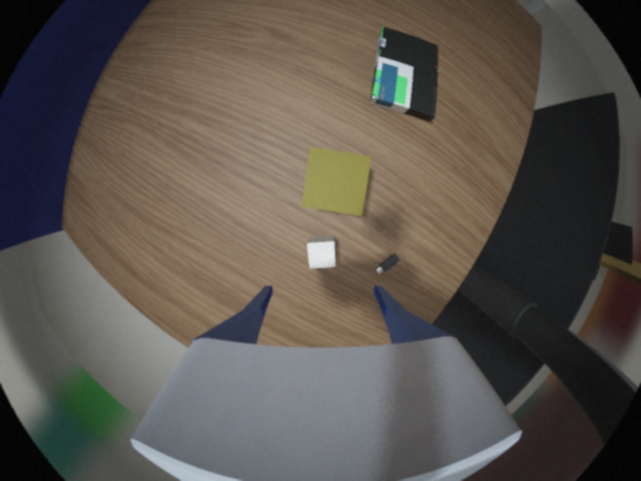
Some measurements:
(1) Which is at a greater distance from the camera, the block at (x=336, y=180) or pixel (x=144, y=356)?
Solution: pixel (x=144, y=356)
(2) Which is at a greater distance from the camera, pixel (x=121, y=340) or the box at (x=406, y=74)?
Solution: pixel (x=121, y=340)
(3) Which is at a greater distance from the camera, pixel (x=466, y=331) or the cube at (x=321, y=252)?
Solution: pixel (x=466, y=331)
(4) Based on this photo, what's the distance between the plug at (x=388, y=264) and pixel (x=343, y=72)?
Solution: around 27 cm
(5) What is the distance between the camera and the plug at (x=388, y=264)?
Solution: around 28 cm
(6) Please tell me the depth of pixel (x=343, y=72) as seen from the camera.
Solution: around 23 cm
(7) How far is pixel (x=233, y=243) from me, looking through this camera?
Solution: around 28 cm
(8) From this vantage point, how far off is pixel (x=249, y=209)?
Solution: around 27 cm
